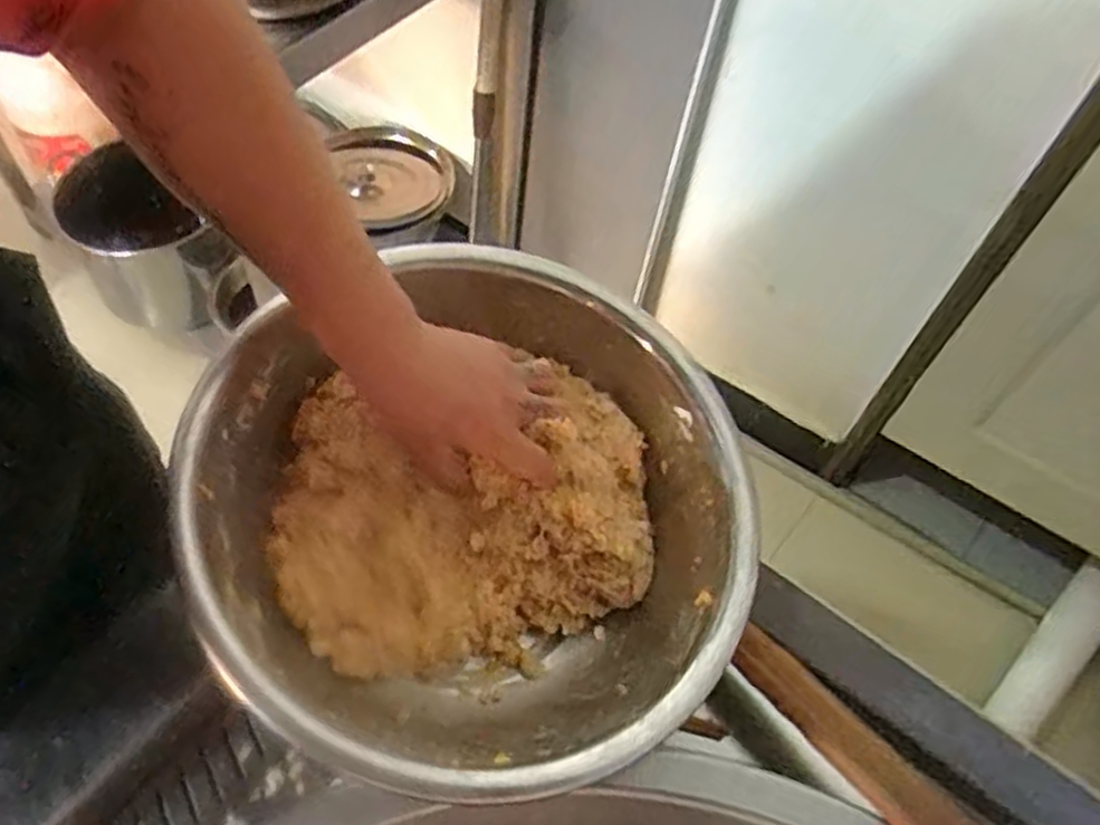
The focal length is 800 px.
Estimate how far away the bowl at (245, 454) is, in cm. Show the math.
Opposite edges: (170, 524), (756, 524)
Physical span ≈ 40.7 cm
Span in the image = 756 - 170 = 586 px
Depth = focal length · physical span / span in the image = 800 · 40.7 / 586 = 55.6 cm
